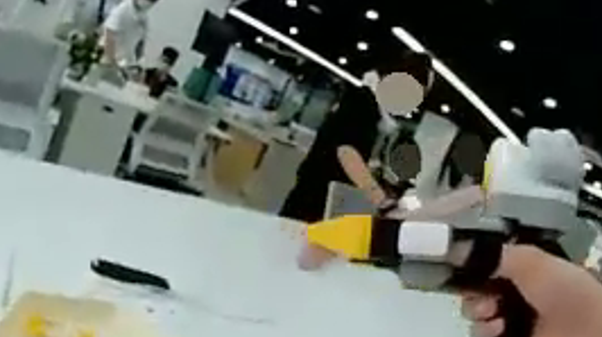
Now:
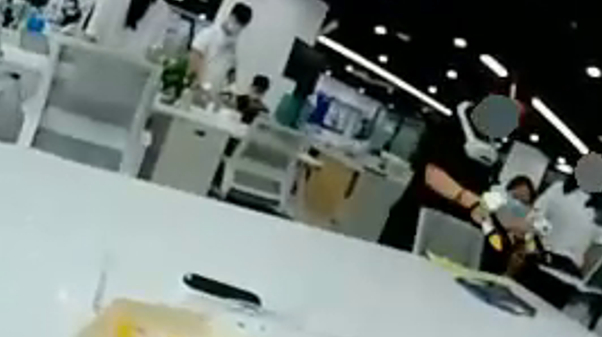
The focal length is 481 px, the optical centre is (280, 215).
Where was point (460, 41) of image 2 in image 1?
[372, 14]
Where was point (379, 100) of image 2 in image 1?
[288, 71]
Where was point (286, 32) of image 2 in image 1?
[196, 5]
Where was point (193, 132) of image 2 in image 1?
[101, 108]
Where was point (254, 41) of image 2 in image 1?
[165, 15]
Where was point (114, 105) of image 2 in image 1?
[22, 84]
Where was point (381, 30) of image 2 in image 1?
[292, 2]
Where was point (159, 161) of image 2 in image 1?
[67, 140]
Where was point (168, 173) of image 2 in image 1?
[76, 151]
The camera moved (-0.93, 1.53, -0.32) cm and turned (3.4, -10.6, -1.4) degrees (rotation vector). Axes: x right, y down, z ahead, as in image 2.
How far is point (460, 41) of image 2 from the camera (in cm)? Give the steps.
Same point in image 1: (372, 14)
Lens distortion: too large to triangulate
Estimated depth ≈ 494.0 cm
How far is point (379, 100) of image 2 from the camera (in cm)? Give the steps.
Same point in image 1: (288, 71)
Lens distortion: small
With the camera's turn undone = (288, 71) rotated by (-3.4, 10.6, 1.4) degrees = (381, 100)
Shift in x = 381 - 379 = 2 px, too small to triangulate
Estimated depth ≈ 547.9 cm
